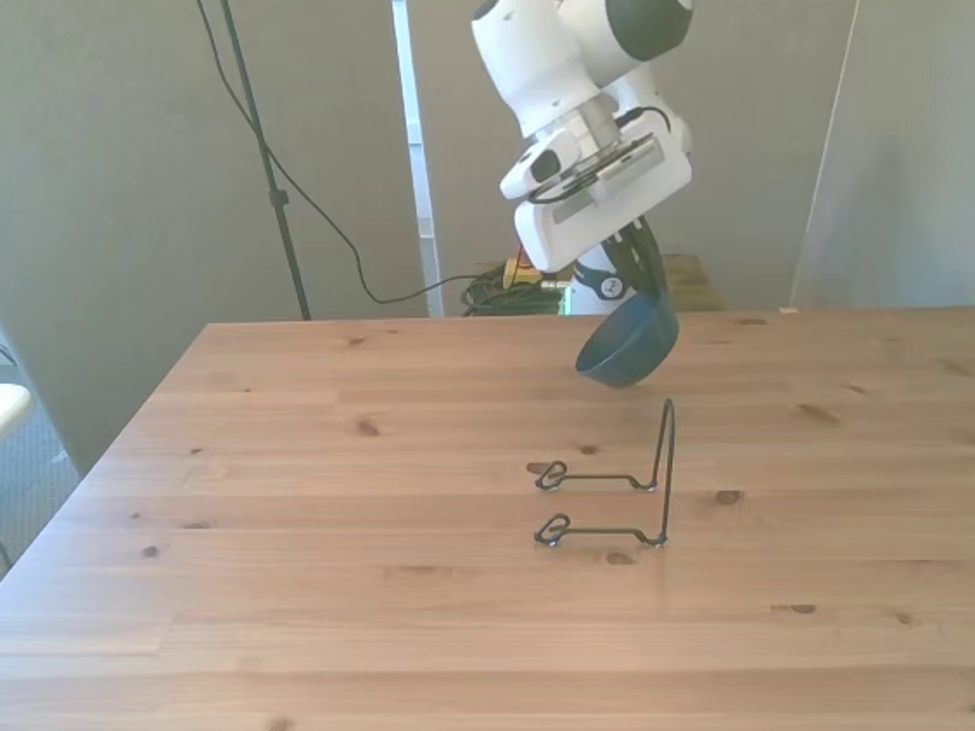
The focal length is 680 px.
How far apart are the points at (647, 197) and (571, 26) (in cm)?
18.3
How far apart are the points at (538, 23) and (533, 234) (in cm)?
18.8
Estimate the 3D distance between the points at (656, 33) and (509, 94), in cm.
14.9
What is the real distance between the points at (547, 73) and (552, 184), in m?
0.099
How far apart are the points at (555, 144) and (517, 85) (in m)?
0.065
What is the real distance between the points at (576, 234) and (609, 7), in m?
0.212
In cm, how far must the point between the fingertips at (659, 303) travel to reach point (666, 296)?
1.3
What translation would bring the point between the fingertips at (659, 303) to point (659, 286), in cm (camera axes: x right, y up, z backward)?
-0.3, 1.7, 1.5
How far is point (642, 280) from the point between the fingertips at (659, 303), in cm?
3.9
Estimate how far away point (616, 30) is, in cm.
64.7
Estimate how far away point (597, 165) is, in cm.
66.8
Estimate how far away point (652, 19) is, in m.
0.630
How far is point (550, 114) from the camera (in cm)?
63.9
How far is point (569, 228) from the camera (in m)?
0.672
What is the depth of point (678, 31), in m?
0.651
